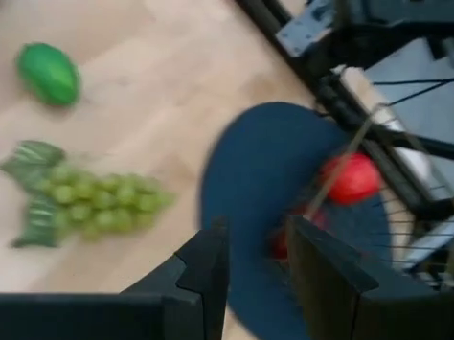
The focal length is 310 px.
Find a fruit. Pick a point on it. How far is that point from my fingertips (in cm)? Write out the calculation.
Where the fingertips would meet: at (257, 229), depth ≈ 11.0 cm
Fruit: at (48, 72), depth ≈ 29.2 cm
Ahead = object depth − fingertip depth = 29.2 − 11.0 = 18.2 cm
Right of the fingertips ≈ -18.1 cm
Down from the fingertips ≈ -11.7 cm
Distance = √(ahead² + right² + down²) = √(18.2² + (-18.1)² + (-11.7)²) = 28.2 cm
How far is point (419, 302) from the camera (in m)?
0.040
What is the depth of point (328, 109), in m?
0.552
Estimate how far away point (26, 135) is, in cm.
30.7
